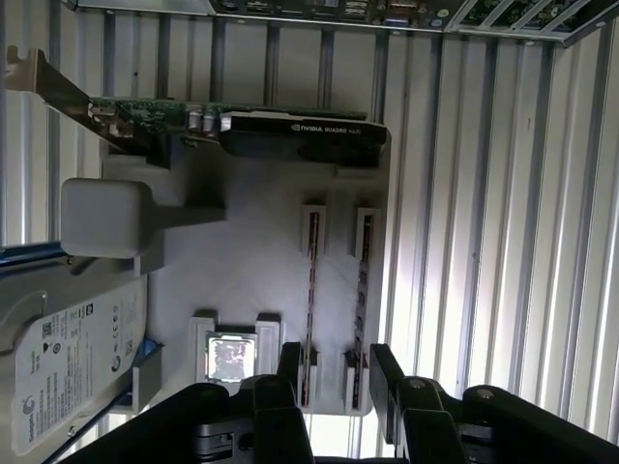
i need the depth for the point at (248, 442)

It's roughly 10 centimetres from the lens.

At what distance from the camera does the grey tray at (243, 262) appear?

Its depth is about 28 centimetres.

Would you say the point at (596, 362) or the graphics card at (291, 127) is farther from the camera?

The point at (596, 362) sits farther back.

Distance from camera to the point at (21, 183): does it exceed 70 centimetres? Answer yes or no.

No.

